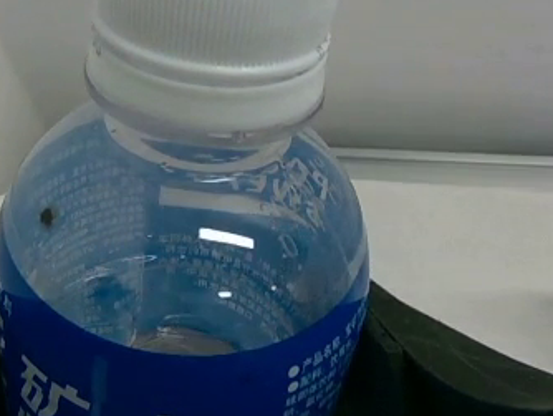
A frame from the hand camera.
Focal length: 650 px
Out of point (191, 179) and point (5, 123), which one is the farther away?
Point (5, 123).
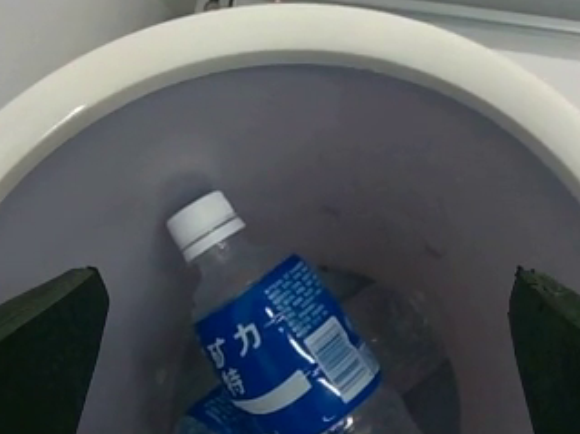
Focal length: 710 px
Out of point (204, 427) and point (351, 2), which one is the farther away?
Point (351, 2).
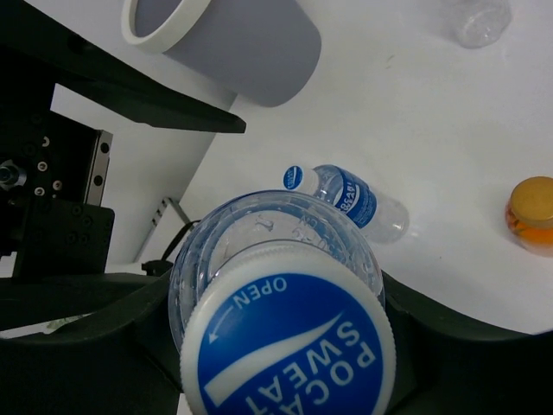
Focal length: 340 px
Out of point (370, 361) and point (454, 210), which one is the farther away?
Point (454, 210).
